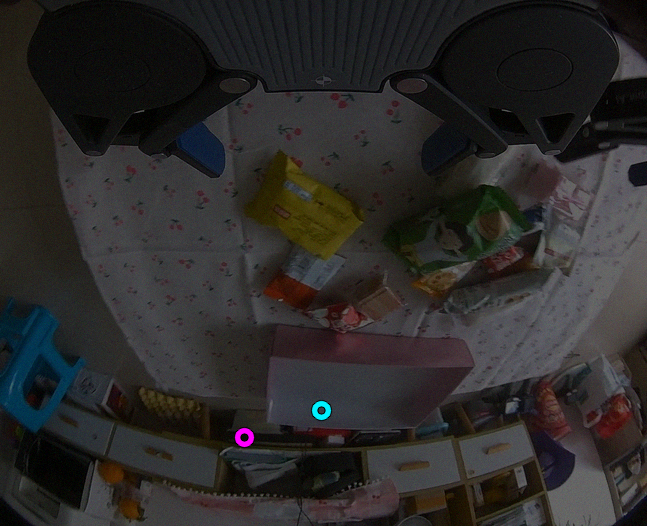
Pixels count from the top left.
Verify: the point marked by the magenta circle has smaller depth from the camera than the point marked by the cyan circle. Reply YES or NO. NO
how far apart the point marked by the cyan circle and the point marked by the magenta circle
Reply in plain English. distance from the point marked by the cyan circle to the point marked by the magenta circle is roughly 77.4 centimeters
